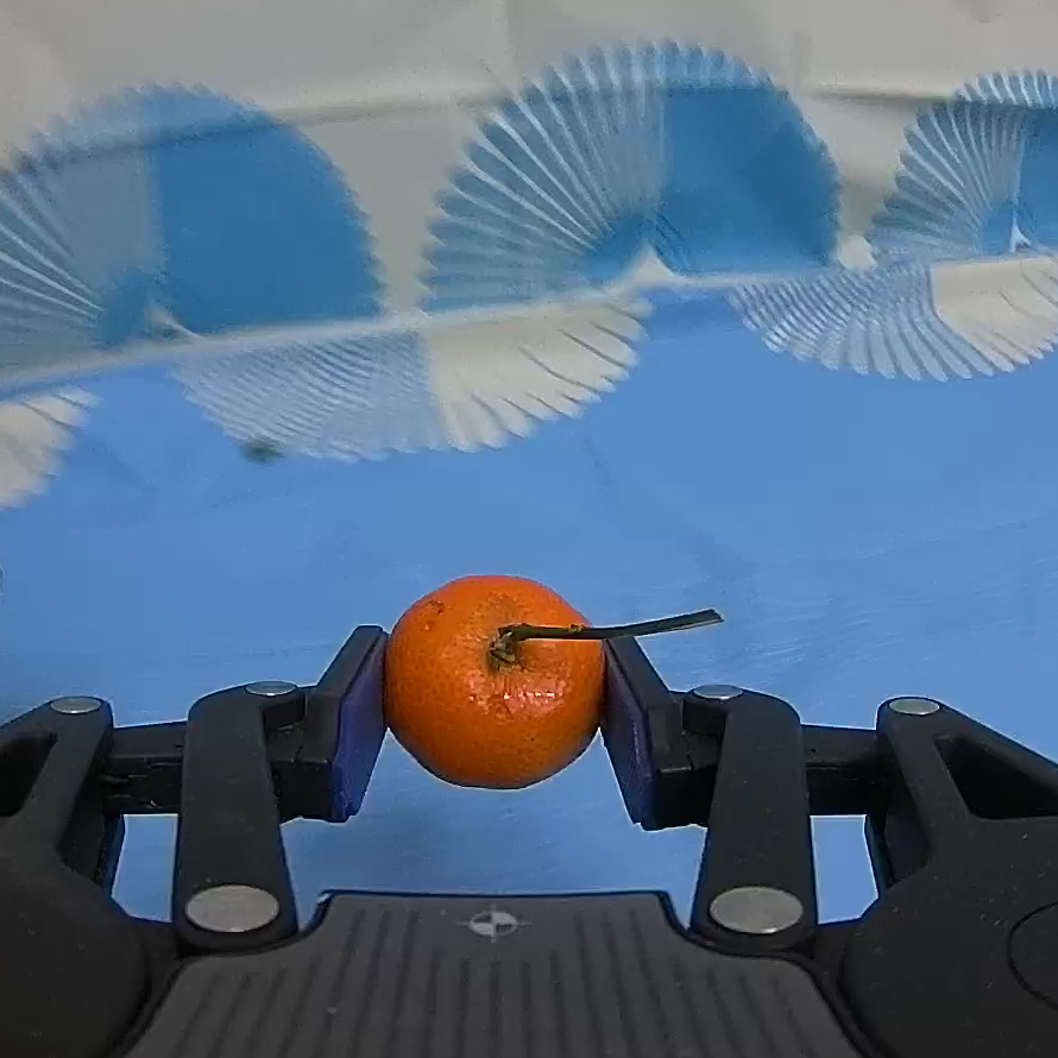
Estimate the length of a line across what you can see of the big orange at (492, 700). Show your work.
Real size ≈ 3.1 cm
Edges: (487, 786), (500, 577)
Size in the image = sqrt((500 - 487)^2 + (786 - 577)^2) = 209 px
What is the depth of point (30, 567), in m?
0.365
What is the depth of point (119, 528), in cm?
38.4
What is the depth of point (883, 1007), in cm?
4.5
